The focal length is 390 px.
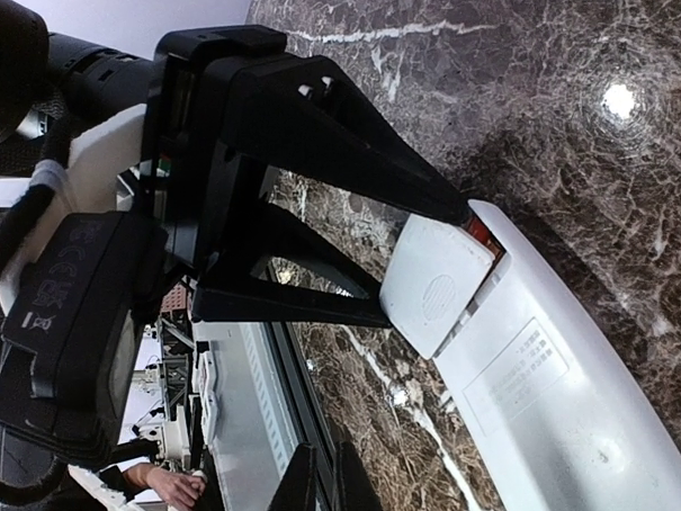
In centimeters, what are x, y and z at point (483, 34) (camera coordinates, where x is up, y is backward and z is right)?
(8.8, -13.0, 5.8)

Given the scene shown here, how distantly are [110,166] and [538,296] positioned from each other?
0.402 feet

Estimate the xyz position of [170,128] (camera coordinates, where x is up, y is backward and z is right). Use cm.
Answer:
(3.7, -10.0, -4.9)

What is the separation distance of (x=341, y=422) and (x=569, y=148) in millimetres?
198

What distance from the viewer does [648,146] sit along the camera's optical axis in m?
0.079

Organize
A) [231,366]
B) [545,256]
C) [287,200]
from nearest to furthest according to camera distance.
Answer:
[545,256] < [287,200] < [231,366]

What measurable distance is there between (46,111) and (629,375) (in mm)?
210

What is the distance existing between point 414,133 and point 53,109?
0.156 metres

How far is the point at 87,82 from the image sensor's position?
0.367ft

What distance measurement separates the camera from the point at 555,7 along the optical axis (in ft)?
0.326

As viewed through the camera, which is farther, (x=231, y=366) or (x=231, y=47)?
(x=231, y=366)

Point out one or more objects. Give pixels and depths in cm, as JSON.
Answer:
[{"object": "orange-red battery", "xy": [482, 232], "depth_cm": 11.6}]

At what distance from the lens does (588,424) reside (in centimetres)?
7.6

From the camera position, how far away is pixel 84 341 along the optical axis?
0.173 ft

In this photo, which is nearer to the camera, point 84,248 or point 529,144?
point 84,248

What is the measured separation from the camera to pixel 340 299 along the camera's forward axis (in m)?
0.146

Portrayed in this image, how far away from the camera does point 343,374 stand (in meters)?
0.224

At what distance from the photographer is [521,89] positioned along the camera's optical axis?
0.385 feet
